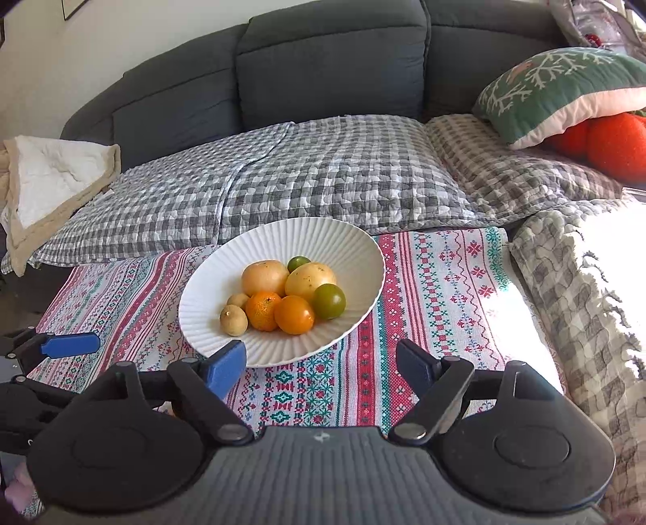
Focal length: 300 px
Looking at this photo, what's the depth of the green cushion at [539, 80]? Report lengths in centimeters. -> 28.5
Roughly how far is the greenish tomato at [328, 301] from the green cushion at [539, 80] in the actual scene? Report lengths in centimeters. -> 44.7
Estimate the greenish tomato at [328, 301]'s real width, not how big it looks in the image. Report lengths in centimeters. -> 2.8
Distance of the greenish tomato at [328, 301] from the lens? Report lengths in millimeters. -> 247
